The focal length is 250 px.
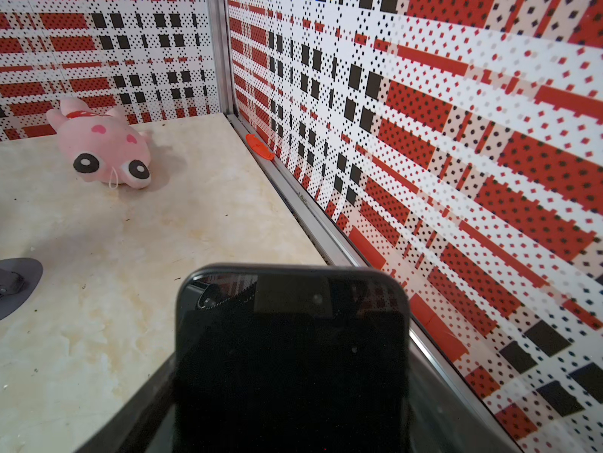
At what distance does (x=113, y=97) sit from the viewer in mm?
545

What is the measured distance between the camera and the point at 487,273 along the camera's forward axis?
0.221m

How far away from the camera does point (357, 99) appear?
11.44 inches

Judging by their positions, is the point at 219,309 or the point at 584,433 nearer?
the point at 219,309

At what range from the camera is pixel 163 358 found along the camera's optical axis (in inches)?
8.68

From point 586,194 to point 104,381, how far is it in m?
0.360

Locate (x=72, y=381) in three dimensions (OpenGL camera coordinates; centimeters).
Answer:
(-19.0, -12.0, -20.1)

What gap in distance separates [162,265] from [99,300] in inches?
2.59

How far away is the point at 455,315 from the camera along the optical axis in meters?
0.264

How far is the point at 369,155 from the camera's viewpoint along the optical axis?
0.302 meters

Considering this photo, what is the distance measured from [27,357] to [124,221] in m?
0.165

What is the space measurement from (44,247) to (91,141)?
0.456 feet

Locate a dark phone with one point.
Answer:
(290, 333)

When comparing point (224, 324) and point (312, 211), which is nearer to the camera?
point (224, 324)

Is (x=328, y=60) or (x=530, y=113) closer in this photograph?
(x=530, y=113)

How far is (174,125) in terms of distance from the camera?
0.545 metres

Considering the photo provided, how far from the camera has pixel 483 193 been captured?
8.04 inches

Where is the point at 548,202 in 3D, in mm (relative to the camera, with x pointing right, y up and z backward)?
(158, 14, -171)
